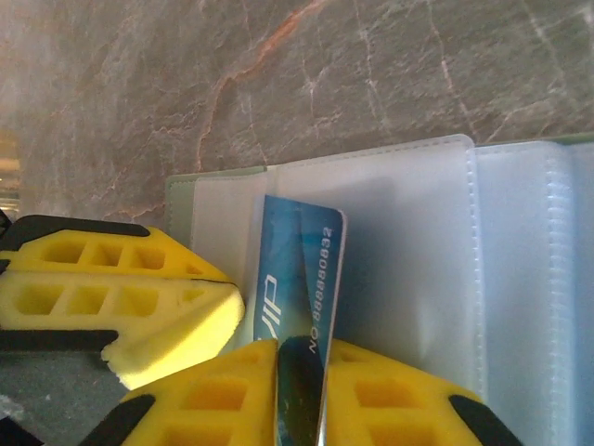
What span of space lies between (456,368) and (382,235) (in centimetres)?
3.3

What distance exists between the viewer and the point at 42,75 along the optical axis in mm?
302

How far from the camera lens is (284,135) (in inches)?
4.69

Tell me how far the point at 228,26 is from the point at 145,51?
6.9 cm

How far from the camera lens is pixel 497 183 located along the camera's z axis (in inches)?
2.92

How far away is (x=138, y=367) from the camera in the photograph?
0.090 meters

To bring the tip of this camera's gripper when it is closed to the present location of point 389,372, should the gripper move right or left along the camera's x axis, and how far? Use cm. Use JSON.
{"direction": "right", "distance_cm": 1.7}

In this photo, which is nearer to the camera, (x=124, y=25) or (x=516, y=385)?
(x=516, y=385)

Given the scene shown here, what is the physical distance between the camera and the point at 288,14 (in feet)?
0.394

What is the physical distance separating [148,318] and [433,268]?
7.2 cm

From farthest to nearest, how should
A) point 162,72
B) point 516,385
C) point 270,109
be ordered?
point 162,72 → point 270,109 → point 516,385

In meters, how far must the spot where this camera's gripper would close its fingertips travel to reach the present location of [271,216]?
0.038

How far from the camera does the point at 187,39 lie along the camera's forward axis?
0.522 ft

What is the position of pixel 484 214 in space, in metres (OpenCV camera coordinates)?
(0.038, -0.001, 0.075)

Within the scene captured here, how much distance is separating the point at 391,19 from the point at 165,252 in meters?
0.095

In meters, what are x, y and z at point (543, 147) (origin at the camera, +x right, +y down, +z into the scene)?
(0.048, -0.014, 0.071)

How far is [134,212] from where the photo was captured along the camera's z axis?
18.5cm

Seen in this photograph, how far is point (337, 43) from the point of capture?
10.7 centimetres

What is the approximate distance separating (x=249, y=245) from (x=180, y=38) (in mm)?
105

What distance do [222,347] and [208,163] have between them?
72mm

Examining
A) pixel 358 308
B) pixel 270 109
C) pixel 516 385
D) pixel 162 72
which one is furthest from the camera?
pixel 162 72

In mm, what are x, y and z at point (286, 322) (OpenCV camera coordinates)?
(-3, 25, 87)

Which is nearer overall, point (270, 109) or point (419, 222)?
point (419, 222)

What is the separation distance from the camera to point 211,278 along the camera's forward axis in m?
0.111

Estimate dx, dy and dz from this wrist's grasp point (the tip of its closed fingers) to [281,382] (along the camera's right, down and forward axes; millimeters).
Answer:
(-5, 4, -7)

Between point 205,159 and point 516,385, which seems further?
point 205,159

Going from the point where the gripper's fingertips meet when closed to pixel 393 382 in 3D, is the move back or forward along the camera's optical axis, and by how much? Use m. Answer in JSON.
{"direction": "back", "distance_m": 0.023}
